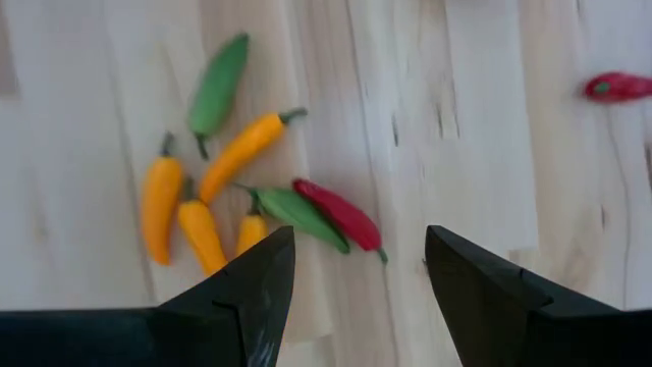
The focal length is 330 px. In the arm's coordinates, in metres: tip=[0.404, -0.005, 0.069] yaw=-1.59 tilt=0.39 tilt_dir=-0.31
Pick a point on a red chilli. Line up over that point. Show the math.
Red chilli: pixel (349, 218)
Going straight down, the gripper lands at: (336, 223)
Error right in the picture ≈ 0.007 m
Error up in the picture ≈ 0.002 m
Picture right, in the arm's axes = (cos(yaw), sin(yaw)) = (cos(-1.59), sin(-1.59)) = (-0.019, -1.000)
Picture up, in the arm's axes = (-sin(yaw), cos(yaw)) = (1.000, -0.019)
Move = error right × picture right + error up × picture up = 0.007 × (-0.019, -1.000) + 0.002 × (1.000, -0.019) = (0.002, -0.007) m
Target = tip + move = (0.404, -0.005) + (0.002, -0.007) = (0.406, -0.012) m
Distance to move = √(0.002² + (-0.007)²) = 0.007 m
Lined up to begin with (within 0.02 m)? 0.007 < 0.02, so yes
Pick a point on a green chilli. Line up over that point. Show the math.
Green chilli: pixel (211, 107)
Going straight down, the gripper lands at: (336, 223)
Error right in the picture ≈ -0.061 m
Error up in the picture ≈ 0.057 m
Picture right, in the arm's axes = (cos(yaw), sin(yaw)) = (cos(-1.59), sin(-1.59)) = (-0.019, -1.000)
Picture up, in the arm's axes = (-sin(yaw), cos(yaw)) = (1.000, -0.019)
Move = error right × picture right + error up × picture up = -0.061 × (-0.019, -1.000) + 0.057 × (1.000, -0.019) = (0.058, 0.060) m
Target = tip + move = (0.404, -0.005) + (0.058, 0.060) = (0.462, 0.055) m
Distance to move = √(0.058² + 0.060²) = 0.083 m
Lined up to begin with (within 0.02 m)? 0.083 ≥ 0.02, so no
